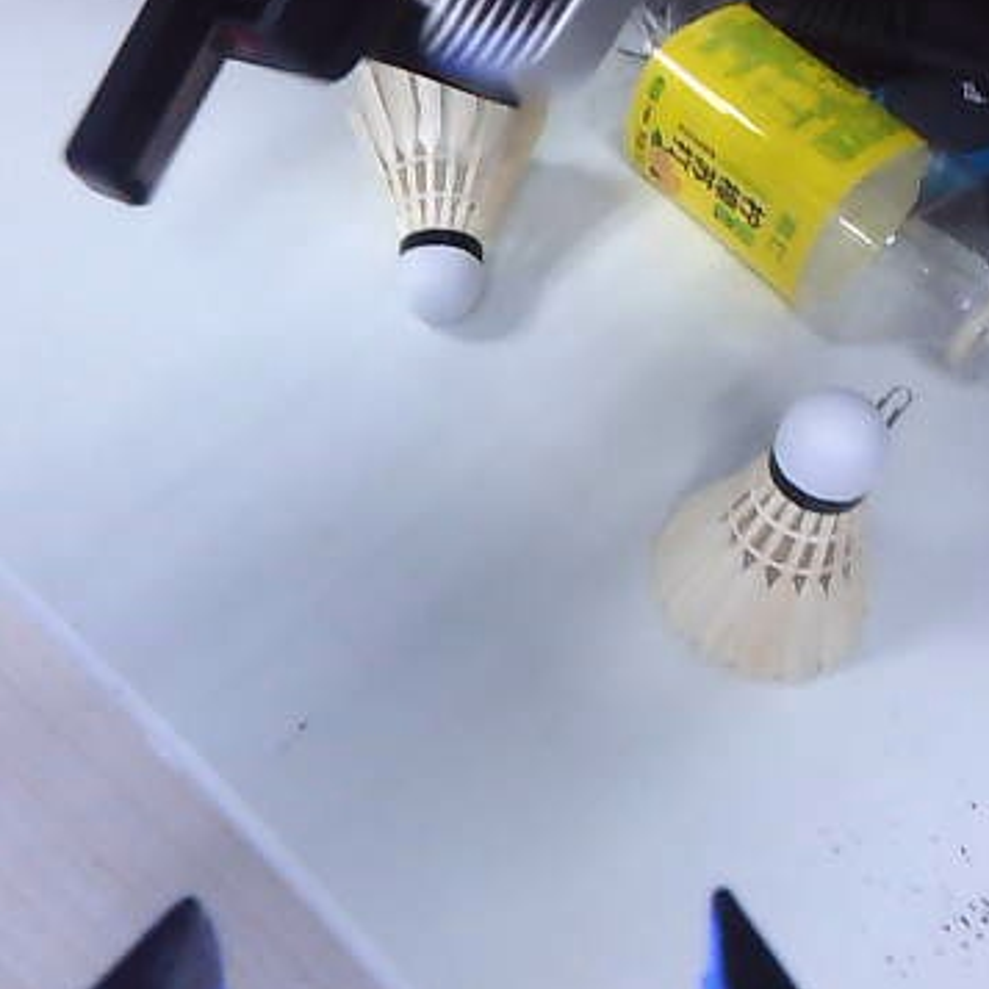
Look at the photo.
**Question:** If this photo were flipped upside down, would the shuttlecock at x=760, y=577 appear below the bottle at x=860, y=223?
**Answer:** no

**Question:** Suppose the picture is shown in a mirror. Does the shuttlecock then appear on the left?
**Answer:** yes

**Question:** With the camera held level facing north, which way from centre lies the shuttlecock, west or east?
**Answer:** east

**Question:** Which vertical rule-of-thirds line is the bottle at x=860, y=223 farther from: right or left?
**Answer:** left

